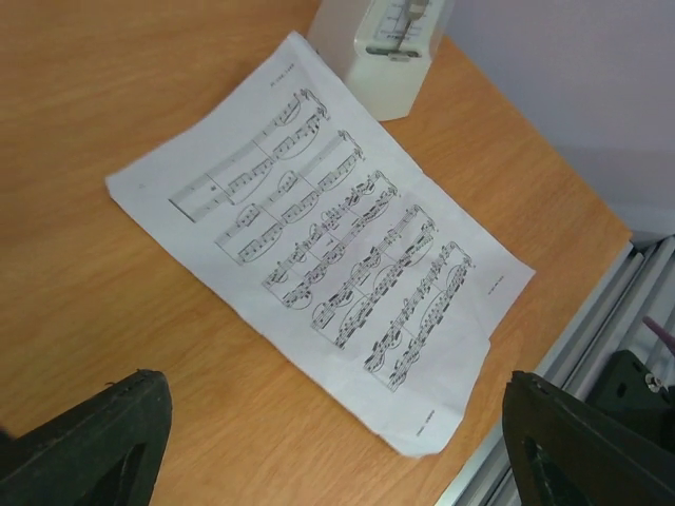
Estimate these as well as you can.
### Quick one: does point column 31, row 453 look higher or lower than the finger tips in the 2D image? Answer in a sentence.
Point column 31, row 453 is lower in the 2D image.

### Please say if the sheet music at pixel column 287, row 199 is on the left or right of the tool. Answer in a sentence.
Relative to my fingers, the sheet music is on my left.

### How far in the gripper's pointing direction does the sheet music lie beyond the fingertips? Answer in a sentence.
Depth-wise, along the approach, the sheet music lies in front of the fingers by 0.243 m.

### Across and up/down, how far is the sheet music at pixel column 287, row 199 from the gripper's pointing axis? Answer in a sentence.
Aligning the claw with the sheet music at pixel column 287, row 199 in gripper coordinates takes 0.042 m left and 0.036 m down.

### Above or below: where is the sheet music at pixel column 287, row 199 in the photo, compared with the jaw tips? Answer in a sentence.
In the photo, the sheet music at pixel column 287, row 199 is above the jaw tips.

